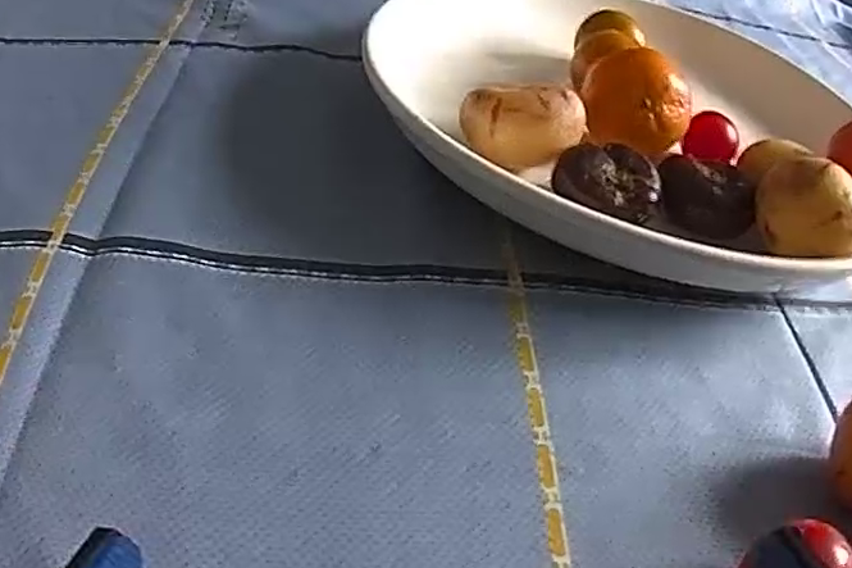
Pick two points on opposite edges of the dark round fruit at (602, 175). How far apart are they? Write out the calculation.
Real size ≈ 3.9 cm
Edge pixels: (557, 160), (658, 194)
Apparent size = √((658 - 557)² + (194 - 160)²) = 107 px
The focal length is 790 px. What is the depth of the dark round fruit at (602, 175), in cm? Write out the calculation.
Depth = focal length × real size / apparent size = 790 × 3.9 / 107 = 28.8 cm
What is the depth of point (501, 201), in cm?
26.2
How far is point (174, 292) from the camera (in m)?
0.238
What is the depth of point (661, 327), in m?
0.265
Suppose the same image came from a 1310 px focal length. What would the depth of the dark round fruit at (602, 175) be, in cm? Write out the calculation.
Depth = focal length × real size / apparent size = 1310 × 3.9 / 107 = 47.7 cm
